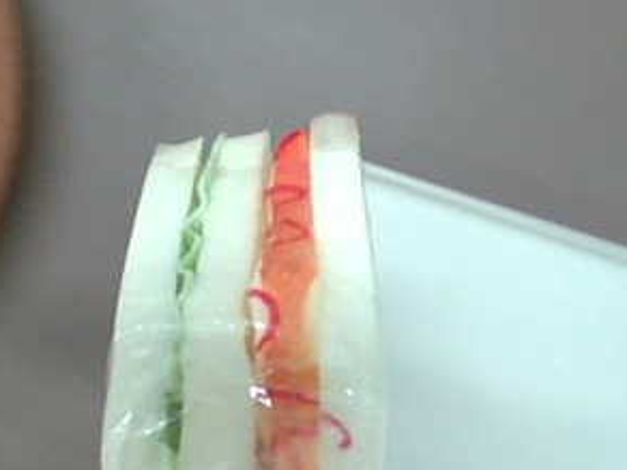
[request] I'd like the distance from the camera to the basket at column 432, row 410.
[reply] Not visible
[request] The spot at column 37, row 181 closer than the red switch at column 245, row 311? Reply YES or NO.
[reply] Not in view
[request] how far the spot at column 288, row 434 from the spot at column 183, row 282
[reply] ~34 millimetres
